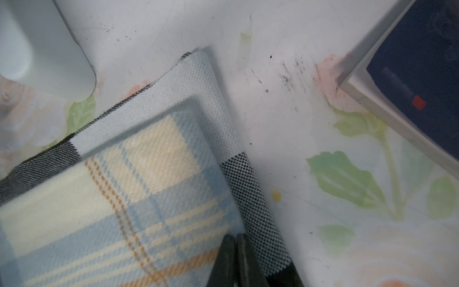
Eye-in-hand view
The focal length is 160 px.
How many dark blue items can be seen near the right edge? There is one dark blue item near the right edge.
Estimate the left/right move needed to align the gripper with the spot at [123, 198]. left: 6.8 cm
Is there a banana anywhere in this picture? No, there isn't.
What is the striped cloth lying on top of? The striped cloth is lying on a grey and black piece of fabric.
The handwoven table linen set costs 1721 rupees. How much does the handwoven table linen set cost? The handwoven table linen set costs 1721 rupees.
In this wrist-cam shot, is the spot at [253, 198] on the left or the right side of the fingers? right
